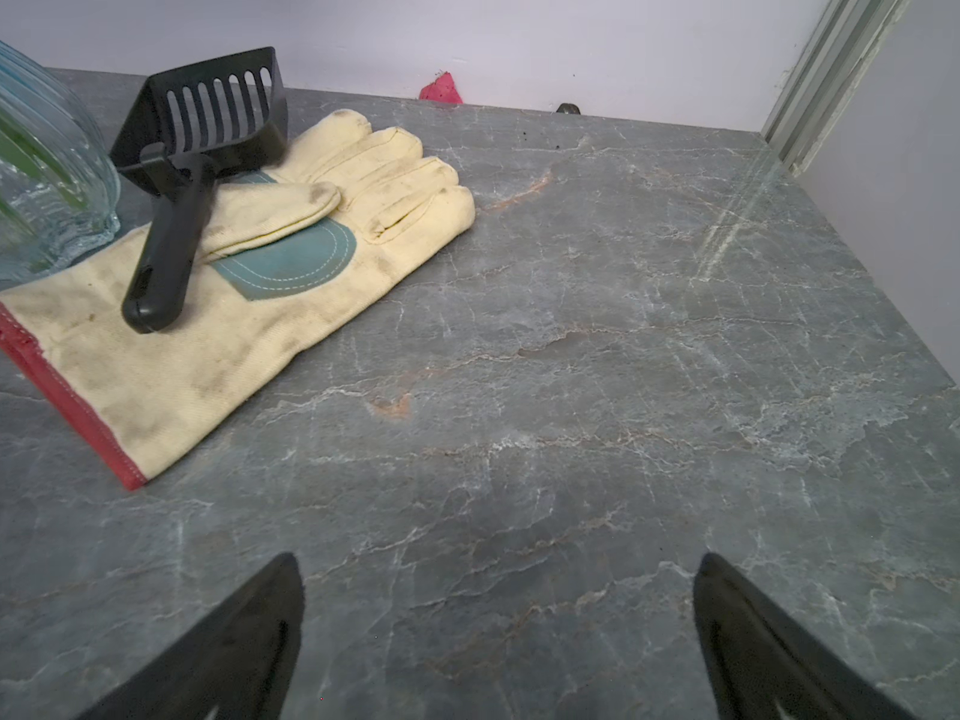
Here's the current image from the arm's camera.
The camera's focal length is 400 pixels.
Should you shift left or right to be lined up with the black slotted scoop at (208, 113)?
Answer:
left
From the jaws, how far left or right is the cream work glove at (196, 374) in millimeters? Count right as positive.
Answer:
-128
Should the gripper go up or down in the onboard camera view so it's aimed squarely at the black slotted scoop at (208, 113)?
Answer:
up
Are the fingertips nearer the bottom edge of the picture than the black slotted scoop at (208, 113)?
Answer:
yes
